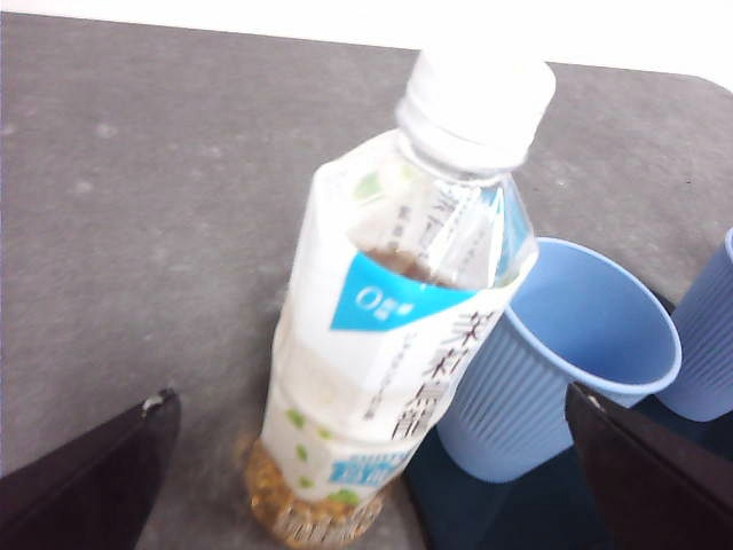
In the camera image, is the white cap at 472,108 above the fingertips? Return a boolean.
true
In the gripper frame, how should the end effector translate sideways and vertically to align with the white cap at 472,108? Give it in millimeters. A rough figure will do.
right: 20mm, then up: 65mm
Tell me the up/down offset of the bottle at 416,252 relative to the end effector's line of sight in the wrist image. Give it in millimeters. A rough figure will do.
up: 32mm
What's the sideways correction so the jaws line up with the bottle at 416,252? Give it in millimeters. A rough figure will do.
right: 9mm
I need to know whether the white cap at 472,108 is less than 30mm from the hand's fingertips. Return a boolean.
false
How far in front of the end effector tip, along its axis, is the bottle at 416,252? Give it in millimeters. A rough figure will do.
approx. 15mm
